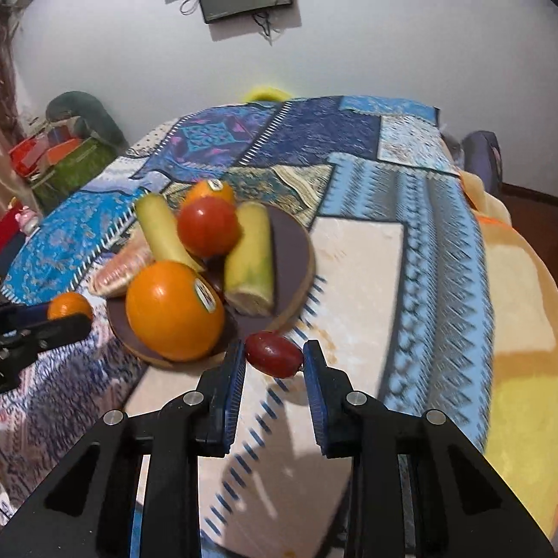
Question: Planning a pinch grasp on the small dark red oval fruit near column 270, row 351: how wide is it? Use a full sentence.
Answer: Measured across, the small dark red oval fruit near column 270, row 351 comes to 0.018 m.

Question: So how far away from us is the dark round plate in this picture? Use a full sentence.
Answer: The dark round plate is at a depth of 0.216 m.

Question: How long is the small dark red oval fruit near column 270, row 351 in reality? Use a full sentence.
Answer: The actual length of the small dark red oval fruit near column 270, row 351 is close to 0.027 m.

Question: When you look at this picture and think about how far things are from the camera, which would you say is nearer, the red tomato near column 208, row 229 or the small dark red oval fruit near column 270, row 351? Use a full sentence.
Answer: Between the red tomato near column 208, row 229 and the small dark red oval fruit near column 270, row 351, the one closer to the camera is the small dark red oval fruit.

